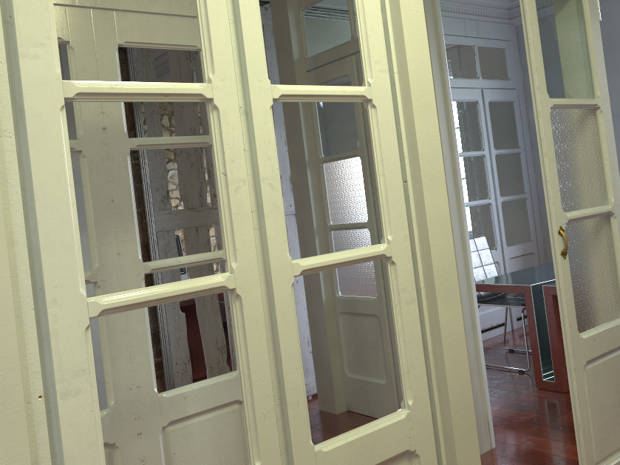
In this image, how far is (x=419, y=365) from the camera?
1.85 metres

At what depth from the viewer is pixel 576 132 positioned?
253 cm

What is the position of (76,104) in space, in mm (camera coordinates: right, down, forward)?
(-779, -426, 2152)

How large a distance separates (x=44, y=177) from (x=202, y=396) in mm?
1342

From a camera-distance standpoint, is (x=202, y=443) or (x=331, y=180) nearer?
(x=202, y=443)

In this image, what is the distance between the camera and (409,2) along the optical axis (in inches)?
72.5

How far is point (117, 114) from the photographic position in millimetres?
2227

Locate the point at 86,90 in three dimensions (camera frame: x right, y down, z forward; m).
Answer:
(-0.45, -0.29, 1.30)

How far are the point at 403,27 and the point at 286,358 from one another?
97cm

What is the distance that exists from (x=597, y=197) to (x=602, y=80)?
0.48 m

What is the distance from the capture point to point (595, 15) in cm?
264

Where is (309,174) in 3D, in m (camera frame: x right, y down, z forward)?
(0.00, -0.37, 4.14)

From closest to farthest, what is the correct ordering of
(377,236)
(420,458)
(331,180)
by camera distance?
(420,458) → (377,236) → (331,180)

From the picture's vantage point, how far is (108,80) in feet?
7.26

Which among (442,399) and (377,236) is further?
(377,236)

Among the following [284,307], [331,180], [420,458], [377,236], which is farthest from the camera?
[331,180]

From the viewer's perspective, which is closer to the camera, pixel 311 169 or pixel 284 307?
pixel 284 307

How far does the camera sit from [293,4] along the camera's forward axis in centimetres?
411

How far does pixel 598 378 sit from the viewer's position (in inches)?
99.3

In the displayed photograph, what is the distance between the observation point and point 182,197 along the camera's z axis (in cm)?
406

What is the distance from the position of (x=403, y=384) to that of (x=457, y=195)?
166 centimetres

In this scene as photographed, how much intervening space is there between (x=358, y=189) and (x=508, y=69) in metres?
2.97

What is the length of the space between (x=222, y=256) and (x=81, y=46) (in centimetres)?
89
